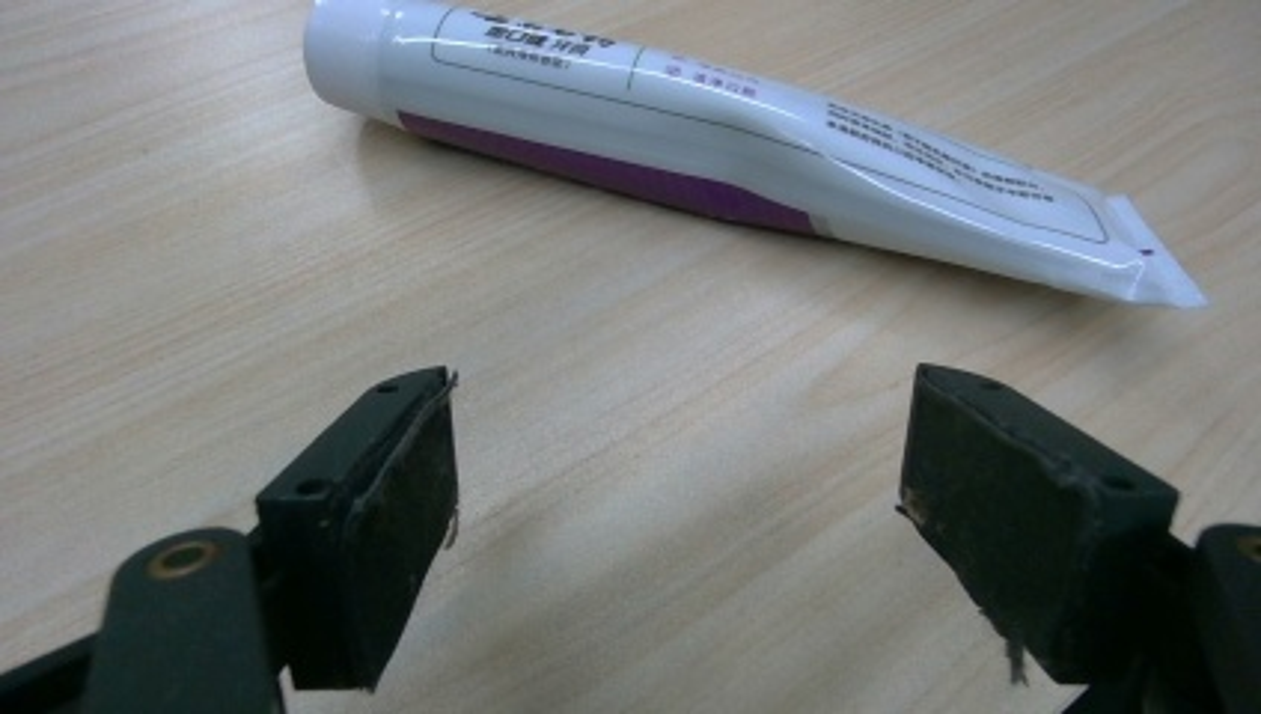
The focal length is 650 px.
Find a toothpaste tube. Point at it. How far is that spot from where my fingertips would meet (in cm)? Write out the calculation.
Where the fingertips would meet: pixel (685, 400), depth ≈ 11.4 cm
Toothpaste tube: pixel (670, 129), depth ≈ 14.3 cm
Ahead = object depth - fingertip depth = 14.3 - 11.4 = 2.9 cm
Right of the fingertips ≈ -0.1 cm
Down from the fingertips ≈ -5.8 cm
Total distance = sqrt(ahead^2 + right^2 + down^2) = sqrt(2.9^2 + (-0.1)^2 + (-5.8)^2) = 6.5 cm
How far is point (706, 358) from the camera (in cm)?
14.1
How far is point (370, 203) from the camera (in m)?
0.157
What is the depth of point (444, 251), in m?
0.151
